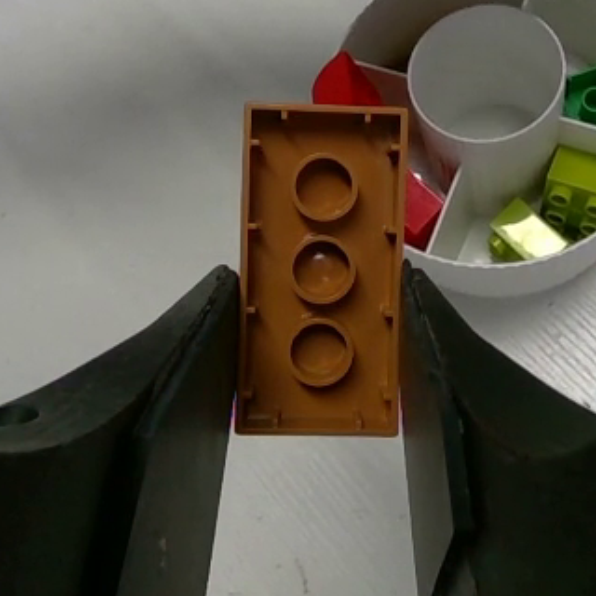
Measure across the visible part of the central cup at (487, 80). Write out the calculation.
Real span ≈ 8.4 cm
Edges: (464, 9), (525, 191)
Apparent span = √((525 − 464)² + (191 − 9)²) = 192 px
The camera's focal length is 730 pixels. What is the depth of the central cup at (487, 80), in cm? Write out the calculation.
Distance from the camera = focal length × real span ÷ apparent span = 730 × 8.4 ÷ 192 = 31.9 cm
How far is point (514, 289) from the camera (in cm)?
32.8
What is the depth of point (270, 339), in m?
0.14
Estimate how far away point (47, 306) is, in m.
0.43
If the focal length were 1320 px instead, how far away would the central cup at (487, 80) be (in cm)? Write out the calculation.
Distance from the camera = focal length × real span ÷ apparent span = 1320 × 8.4 ÷ 192 = 57.8 cm
